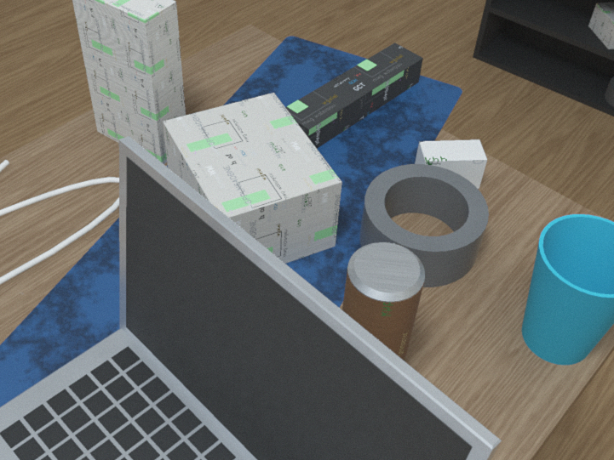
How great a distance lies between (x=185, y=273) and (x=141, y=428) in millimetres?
134

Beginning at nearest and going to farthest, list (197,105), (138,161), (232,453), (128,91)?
1. (138,161)
2. (232,453)
3. (128,91)
4. (197,105)

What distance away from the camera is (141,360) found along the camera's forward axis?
610 mm

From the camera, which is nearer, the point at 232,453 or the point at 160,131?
the point at 232,453

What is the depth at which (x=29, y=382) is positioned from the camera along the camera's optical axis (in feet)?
1.988

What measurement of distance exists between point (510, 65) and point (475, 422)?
7.036 feet

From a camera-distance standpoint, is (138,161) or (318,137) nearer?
(138,161)

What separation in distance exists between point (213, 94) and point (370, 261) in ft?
1.339

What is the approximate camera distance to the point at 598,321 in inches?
22.93

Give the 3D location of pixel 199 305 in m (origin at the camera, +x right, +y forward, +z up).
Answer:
(-0.072, 0.521, -0.051)

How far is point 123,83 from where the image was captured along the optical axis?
735mm

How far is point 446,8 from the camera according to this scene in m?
2.611

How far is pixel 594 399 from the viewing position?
1583 millimetres

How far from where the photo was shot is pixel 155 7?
67.6cm

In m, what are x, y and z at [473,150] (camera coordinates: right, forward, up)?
(0.164, 0.760, 0.079)

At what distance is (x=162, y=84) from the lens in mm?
722

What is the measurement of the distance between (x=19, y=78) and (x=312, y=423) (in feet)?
6.616
